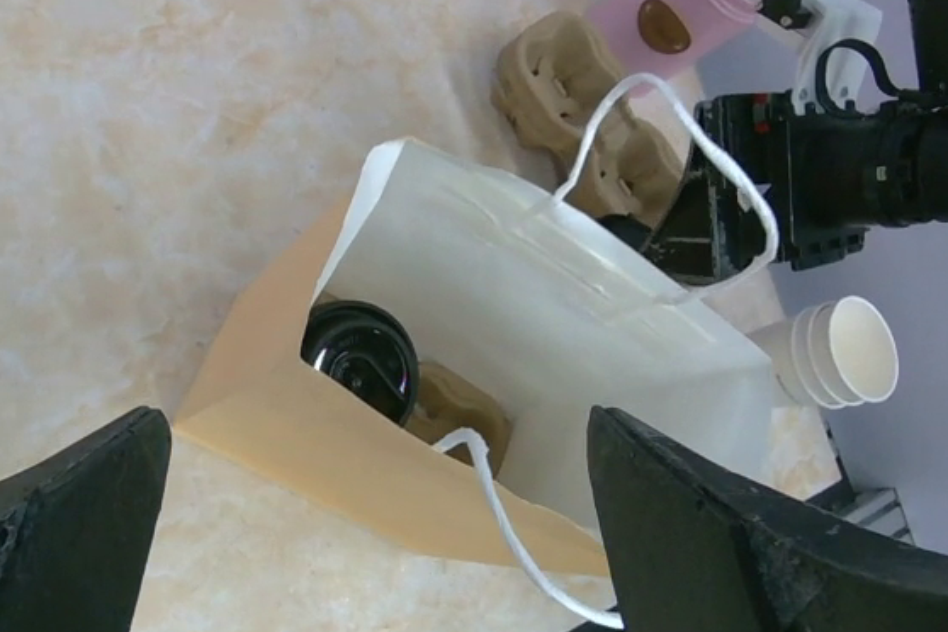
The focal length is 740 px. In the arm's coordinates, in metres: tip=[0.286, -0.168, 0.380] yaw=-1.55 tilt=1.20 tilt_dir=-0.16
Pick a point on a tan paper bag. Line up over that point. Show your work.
Tan paper bag: at (525, 298)
Spot straight below the gripper: (134, 512)
Error right in the picture ≈ 0.165 m
Error up in the picture ≈ 0.106 m
Picture right, in the arm's axes = (cos(yaw), sin(yaw)) = (cos(-1.55), sin(-1.55)) = (0.021, -1.000)
Picture up, in the arm's axes = (-sin(yaw), cos(yaw)) = (1.000, 0.021)
Move = error right · picture right + error up · picture up = 0.165 · (0.021, -1.000) + 0.106 · (1.000, 0.021) = (0.109, -0.163) m
Target = tip + move = (0.286, -0.168) + (0.109, -0.163) = (0.395, -0.331) m
Length of the move = √(0.109² + (-0.163)²) = 0.196 m
Lined up to begin with (within 0.02 m)? 0.196 ≥ 0.02, so no
